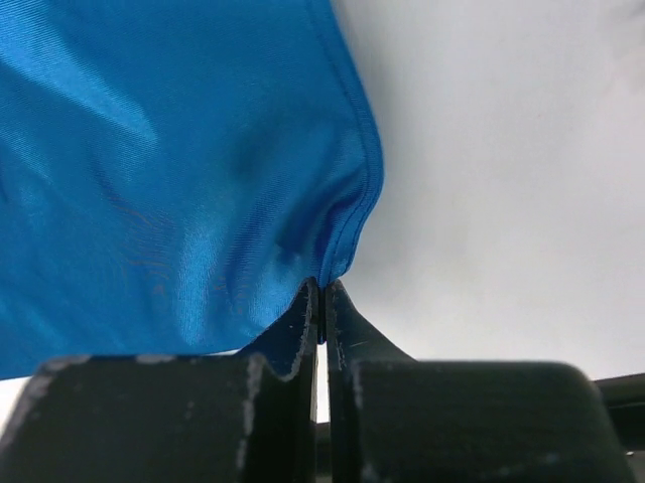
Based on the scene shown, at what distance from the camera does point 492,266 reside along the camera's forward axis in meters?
0.14

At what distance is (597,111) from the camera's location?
11.2cm

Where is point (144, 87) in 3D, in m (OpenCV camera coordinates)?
(-0.067, -0.058, 0.144)

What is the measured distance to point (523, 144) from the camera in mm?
122

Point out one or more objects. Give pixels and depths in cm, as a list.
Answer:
- napkin (170,170): 16.3 cm

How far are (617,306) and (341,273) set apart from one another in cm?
10.1

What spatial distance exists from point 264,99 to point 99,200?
0.10 m

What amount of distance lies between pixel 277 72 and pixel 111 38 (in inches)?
2.34

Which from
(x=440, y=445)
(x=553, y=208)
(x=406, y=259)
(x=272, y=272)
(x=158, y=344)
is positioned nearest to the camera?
(x=440, y=445)

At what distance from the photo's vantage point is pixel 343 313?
0.353ft

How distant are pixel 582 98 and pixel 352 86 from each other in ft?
0.22

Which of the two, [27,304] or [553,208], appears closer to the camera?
[553,208]

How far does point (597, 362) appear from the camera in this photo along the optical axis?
153 millimetres

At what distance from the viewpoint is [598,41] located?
10.5 centimetres

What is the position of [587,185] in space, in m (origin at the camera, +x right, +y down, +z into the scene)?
(0.082, -0.018, 0.123)

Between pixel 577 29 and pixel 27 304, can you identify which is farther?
pixel 27 304

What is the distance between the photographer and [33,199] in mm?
190

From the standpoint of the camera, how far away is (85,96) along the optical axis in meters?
0.15
